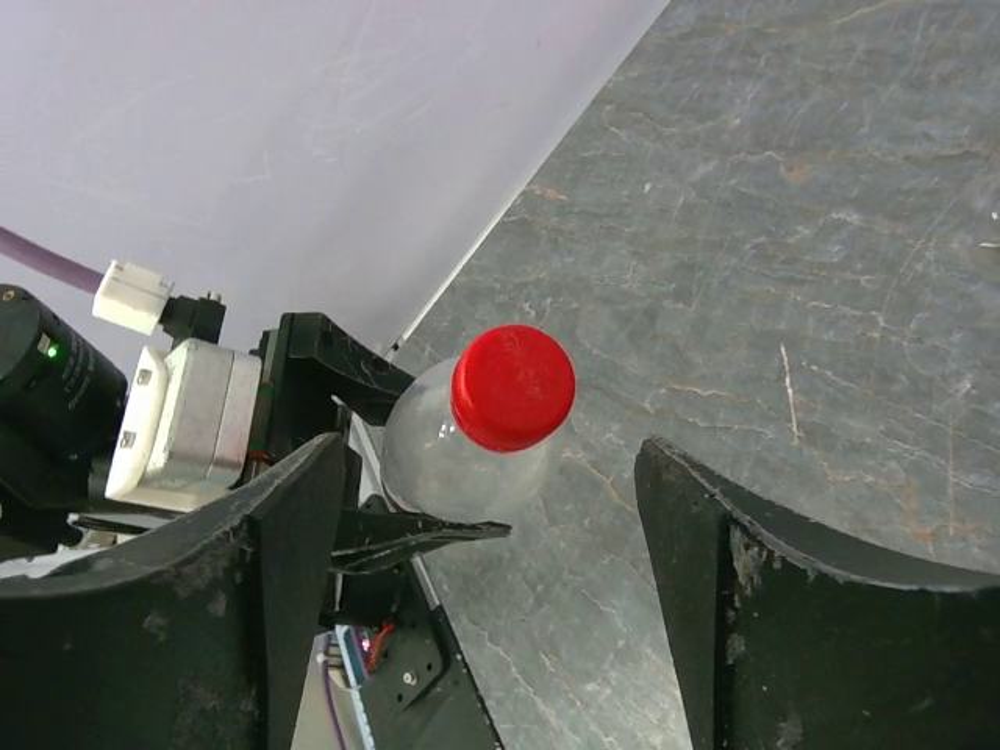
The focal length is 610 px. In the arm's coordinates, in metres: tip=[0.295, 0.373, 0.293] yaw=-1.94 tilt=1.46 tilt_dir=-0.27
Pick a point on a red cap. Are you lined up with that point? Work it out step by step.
Red cap: at (513, 386)
Going straight down, the gripper lands at: (820, 604)
Error right in the picture ≈ 0.005 m (as if seen from straight overhead; perspective puts the point's pixel left of the landing spot)
Error up in the picture ≈ 0.017 m
Picture right, in the arm's axes = (cos(yaw), sin(yaw)) = (cos(-1.94), sin(-1.94)) = (-0.361, -0.933)
Picture up, in the arm's axes = (-sin(yaw), cos(yaw)) = (0.933, -0.361)
Move = error right × picture right + error up × picture up = 0.005 × (-0.361, -0.933) + 0.017 × (0.933, -0.361) = (0.014, -0.011) m
Goal = tip + move = (0.295, 0.373) + (0.014, -0.011) = (0.309, 0.362) m
Length of the move = √(0.014² + (-0.011)²) = 0.018 m
Lined up (within 0.02 m)? 0.018 < 0.02, so yes
